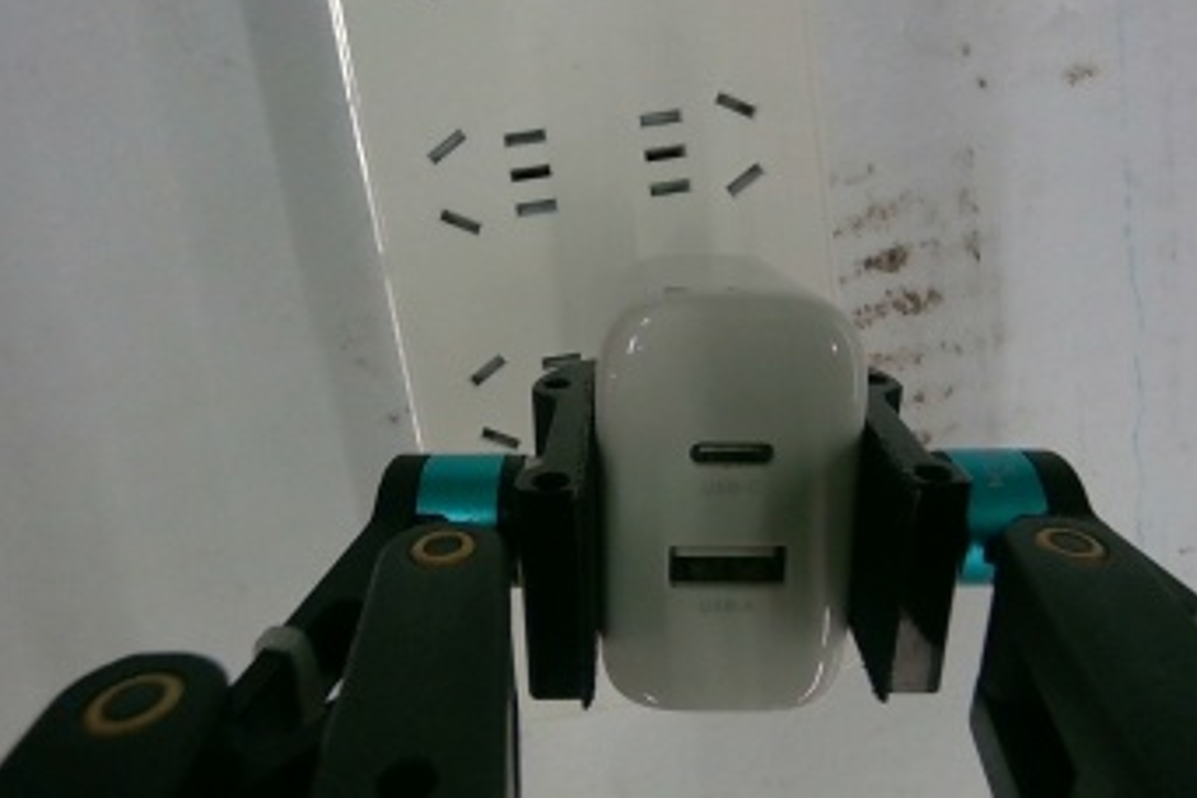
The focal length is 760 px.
Q1. Hey, how wide's the white charger? A rough figure will do.
A1. 1in

Q2. So how long's the white charger? A rough figure will do.
A2. 2in

